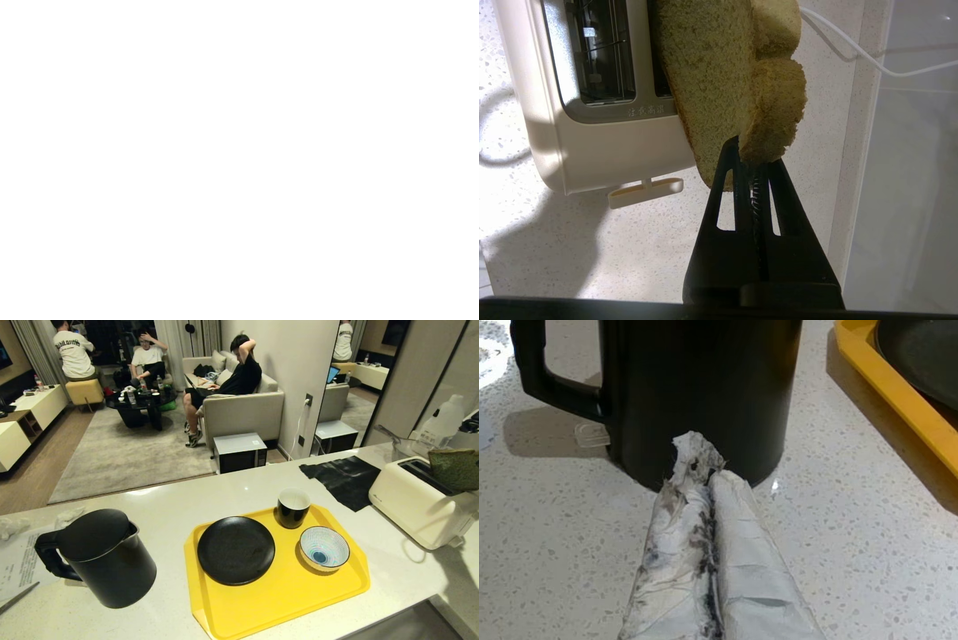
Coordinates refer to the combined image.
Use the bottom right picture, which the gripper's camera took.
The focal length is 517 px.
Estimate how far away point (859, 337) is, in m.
0.485
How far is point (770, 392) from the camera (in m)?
0.325
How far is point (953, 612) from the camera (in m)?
0.317
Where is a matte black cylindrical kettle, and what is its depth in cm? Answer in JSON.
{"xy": [703, 344], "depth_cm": 28.6}
